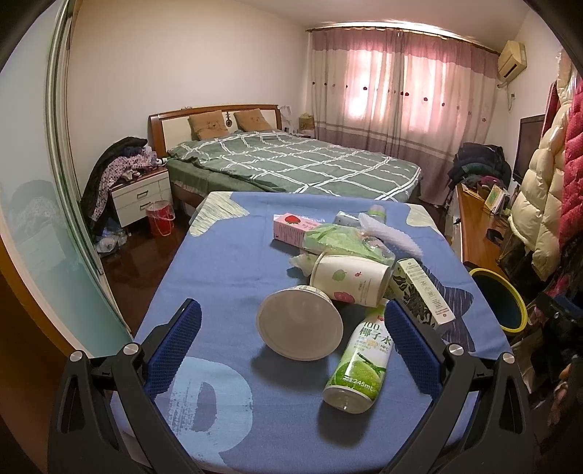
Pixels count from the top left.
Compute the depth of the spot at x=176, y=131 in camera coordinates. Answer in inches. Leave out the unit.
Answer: 75.7
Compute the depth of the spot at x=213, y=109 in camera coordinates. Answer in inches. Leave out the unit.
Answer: 85.0
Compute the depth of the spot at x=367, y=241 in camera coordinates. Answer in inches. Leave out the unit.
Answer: 13.7
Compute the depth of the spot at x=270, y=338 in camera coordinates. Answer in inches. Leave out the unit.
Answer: 9.4
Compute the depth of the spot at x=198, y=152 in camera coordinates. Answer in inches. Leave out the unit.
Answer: 69.9
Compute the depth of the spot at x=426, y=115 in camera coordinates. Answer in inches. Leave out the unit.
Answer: 87.5
